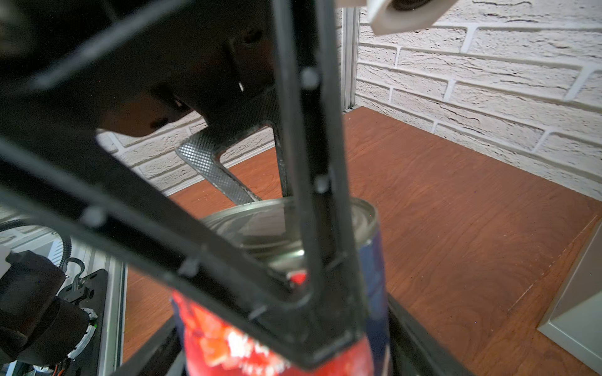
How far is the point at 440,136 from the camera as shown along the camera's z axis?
1.719ft

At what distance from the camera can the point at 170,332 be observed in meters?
0.069

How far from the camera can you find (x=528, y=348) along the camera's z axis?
0.223m

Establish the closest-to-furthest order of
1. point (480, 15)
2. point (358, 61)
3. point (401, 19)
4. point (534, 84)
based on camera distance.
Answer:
point (401, 19) → point (534, 84) → point (480, 15) → point (358, 61)

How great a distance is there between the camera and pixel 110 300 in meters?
0.333

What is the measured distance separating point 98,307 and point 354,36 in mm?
816

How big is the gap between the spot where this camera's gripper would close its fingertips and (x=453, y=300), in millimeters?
283

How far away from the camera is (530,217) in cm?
32.6

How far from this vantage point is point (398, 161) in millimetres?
466

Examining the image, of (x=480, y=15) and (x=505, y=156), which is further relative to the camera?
(x=505, y=156)

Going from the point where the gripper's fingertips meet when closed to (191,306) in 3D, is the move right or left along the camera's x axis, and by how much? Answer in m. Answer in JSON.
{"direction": "left", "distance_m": 0.022}

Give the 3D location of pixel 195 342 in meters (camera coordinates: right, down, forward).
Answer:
(-0.022, 0.036, 0.051)

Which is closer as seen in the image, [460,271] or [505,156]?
[460,271]

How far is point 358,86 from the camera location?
70.0cm

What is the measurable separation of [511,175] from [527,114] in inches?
4.13

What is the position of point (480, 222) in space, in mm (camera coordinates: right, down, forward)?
(304, 59, 332)

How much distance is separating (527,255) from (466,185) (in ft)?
0.443

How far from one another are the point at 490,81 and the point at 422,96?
0.136m

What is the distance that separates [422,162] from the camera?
45.1cm

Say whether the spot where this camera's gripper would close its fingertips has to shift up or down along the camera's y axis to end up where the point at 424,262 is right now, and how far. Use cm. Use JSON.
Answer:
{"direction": "down", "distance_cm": 5.6}

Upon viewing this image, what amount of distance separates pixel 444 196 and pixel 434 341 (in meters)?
0.392

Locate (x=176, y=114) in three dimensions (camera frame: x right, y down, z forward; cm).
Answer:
(-4.7, -2.7, 8.9)

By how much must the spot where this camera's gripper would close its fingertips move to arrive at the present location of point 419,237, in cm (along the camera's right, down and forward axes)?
(20.7, 3.0, 23.6)

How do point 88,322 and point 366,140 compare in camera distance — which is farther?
point 366,140

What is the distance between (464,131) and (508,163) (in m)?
0.101

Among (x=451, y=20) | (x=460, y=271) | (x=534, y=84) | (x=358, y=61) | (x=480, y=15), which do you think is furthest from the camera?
(x=358, y=61)

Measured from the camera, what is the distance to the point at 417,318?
0.841 feet
